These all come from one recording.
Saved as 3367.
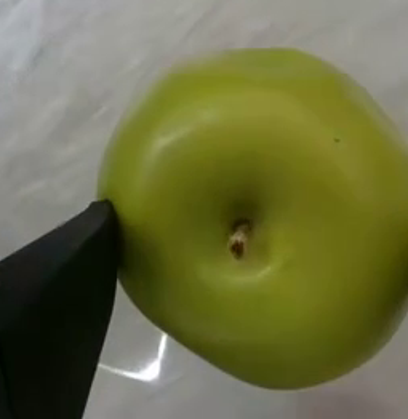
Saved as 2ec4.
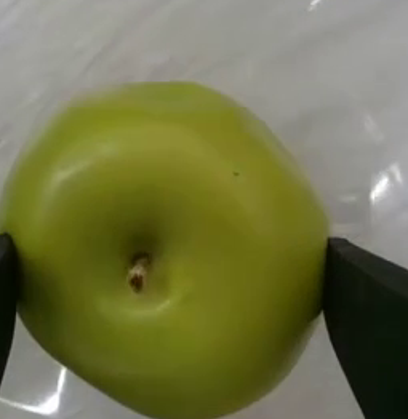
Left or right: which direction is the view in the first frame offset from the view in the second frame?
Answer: left
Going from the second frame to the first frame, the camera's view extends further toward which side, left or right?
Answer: left
